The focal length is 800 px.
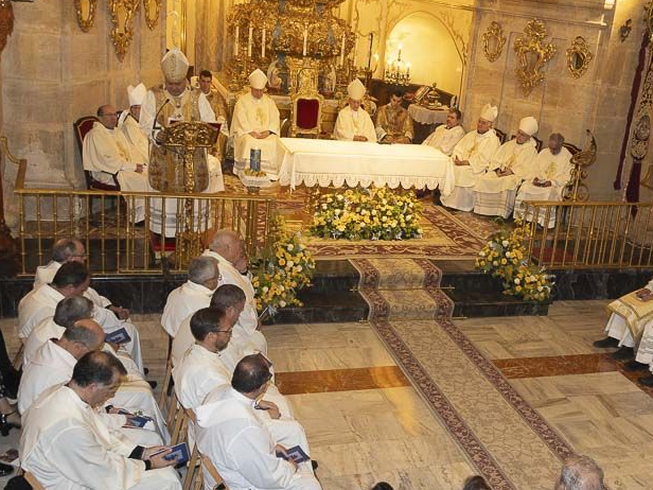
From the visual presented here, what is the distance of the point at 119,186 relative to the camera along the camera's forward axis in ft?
33.0

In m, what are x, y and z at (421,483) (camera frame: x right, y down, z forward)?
(0.72, 1.81, 6.02)

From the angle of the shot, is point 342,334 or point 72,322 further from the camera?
point 342,334

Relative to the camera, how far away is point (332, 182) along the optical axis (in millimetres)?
11068

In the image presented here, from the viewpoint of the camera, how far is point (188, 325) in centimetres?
625

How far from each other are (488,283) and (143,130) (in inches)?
186

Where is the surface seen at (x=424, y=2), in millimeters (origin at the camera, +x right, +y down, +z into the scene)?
(1964, -4796, 16001)

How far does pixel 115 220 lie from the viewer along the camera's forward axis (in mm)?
10215

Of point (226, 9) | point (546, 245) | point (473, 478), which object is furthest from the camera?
point (226, 9)

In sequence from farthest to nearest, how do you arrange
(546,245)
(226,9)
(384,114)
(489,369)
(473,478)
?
(226,9) > (384,114) > (546,245) > (489,369) > (473,478)

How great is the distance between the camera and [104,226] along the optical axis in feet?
29.7

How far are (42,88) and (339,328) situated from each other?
444 centimetres

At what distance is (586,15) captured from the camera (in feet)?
39.6

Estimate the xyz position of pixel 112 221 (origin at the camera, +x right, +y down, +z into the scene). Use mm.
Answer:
(-2561, -280, 10276)

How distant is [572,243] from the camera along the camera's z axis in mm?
11340

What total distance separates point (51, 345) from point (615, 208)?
29.2ft

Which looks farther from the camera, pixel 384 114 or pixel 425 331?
pixel 384 114

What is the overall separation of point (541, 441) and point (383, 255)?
145 inches

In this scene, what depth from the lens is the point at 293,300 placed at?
28.1 feet

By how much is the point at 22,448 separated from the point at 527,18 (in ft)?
35.3

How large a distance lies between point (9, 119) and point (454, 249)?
541cm

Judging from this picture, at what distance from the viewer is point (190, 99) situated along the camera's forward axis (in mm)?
10572
